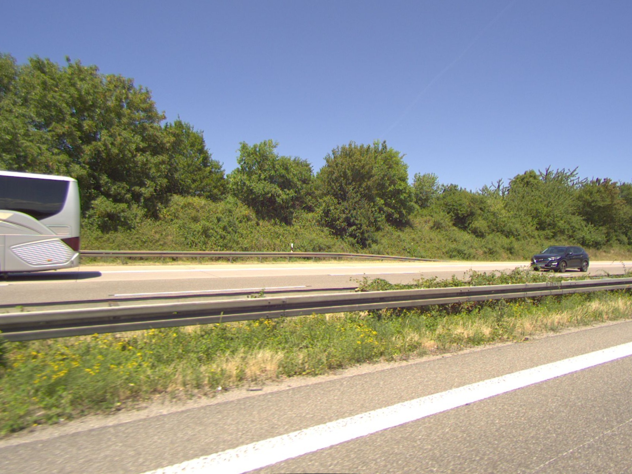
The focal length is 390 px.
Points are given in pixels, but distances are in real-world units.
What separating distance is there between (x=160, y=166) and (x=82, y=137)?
5937mm

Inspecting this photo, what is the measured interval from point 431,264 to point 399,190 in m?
14.4

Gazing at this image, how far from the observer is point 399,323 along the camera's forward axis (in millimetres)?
6378

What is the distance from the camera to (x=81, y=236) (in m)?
13.9

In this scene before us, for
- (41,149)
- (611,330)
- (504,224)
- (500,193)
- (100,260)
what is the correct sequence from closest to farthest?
(611,330) → (100,260) → (41,149) → (504,224) → (500,193)

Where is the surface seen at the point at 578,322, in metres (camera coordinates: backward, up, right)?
(-7.51, -1.59, 5.10)

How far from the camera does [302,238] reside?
98.8 ft

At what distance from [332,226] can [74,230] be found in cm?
2222

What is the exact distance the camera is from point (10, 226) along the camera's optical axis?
12819mm

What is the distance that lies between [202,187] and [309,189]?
9676 mm

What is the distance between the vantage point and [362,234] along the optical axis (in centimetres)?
3328

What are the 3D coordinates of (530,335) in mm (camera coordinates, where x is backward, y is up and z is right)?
(-6318, -1547, 3510)

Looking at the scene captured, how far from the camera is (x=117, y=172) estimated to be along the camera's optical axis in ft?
92.4

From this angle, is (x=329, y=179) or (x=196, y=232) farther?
(x=329, y=179)

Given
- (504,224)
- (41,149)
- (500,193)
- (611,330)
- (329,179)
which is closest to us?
(611,330)

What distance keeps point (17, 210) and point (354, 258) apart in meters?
20.6

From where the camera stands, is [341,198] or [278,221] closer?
[278,221]

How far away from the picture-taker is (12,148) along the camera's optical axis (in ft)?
74.5

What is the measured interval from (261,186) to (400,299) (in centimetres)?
2501

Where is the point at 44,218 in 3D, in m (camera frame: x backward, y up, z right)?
(-13.31, 0.61, -9.22)

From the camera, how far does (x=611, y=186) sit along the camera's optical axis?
5628 centimetres

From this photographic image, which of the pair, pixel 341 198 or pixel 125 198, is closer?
pixel 125 198

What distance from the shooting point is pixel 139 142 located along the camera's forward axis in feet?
86.8
